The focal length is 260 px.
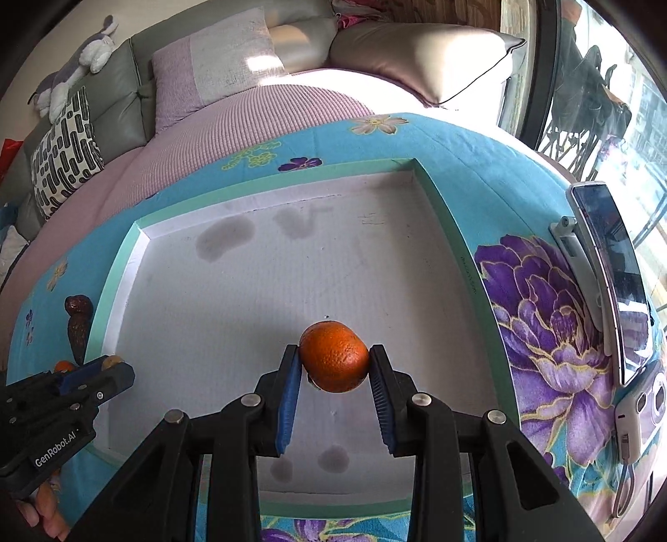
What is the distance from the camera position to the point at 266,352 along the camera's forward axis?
15.2 cm

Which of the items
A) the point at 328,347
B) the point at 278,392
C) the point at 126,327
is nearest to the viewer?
the point at 278,392

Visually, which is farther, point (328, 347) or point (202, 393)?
point (202, 393)

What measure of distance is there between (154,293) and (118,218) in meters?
0.232

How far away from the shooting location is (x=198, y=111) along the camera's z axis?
0.486 meters

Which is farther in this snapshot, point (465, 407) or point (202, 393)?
point (202, 393)

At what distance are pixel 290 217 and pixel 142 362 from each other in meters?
0.176

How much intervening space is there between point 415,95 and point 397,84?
5.2 cm

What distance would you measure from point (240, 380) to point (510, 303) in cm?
18.3

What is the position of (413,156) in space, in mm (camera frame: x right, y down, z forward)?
(87, -140, 239)

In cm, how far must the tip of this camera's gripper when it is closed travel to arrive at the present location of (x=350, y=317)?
3.4

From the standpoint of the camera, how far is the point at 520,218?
17.4 centimetres

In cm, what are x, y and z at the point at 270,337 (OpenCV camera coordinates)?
(-3.9, 3.2, 15.6)

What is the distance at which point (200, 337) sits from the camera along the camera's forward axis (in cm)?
16.3

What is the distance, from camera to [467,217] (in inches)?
7.16

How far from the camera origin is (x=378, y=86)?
37.6 cm

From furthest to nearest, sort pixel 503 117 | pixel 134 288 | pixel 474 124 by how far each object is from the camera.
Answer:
1. pixel 503 117
2. pixel 474 124
3. pixel 134 288

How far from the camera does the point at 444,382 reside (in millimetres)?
127

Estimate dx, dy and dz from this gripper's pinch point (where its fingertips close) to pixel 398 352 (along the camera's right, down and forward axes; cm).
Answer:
(3.7, 0.1, 1.2)

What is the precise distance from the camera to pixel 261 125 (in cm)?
35.0

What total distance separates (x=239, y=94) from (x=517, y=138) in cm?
93.0

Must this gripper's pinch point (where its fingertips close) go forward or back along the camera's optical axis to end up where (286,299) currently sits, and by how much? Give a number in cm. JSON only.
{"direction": "forward", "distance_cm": 4.0}

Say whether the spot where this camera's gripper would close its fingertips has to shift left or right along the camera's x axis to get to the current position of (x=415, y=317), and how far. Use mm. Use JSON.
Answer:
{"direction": "right", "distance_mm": 50}

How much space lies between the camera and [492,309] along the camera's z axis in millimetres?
115

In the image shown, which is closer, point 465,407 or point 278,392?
point 278,392

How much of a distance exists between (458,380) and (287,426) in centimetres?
10.1

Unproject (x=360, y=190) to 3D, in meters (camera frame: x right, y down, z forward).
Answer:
(0.025, -0.084, 0.212)
